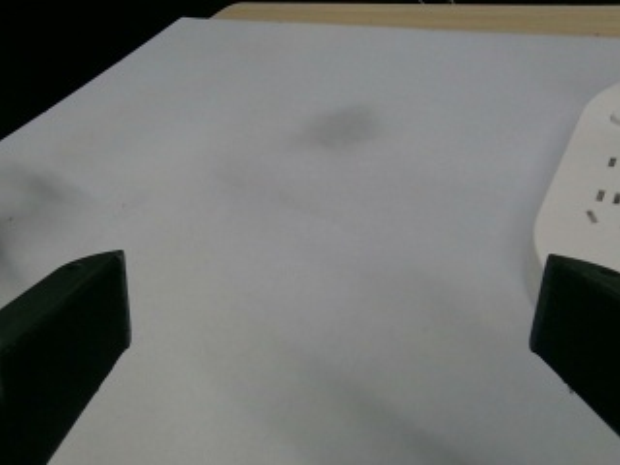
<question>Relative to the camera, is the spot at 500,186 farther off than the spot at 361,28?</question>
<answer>Nope</answer>
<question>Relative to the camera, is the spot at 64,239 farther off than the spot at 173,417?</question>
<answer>Yep</answer>
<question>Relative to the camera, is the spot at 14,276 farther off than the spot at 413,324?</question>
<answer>Yep</answer>
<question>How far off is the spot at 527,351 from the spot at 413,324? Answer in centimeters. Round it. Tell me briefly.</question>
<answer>~5cm</answer>
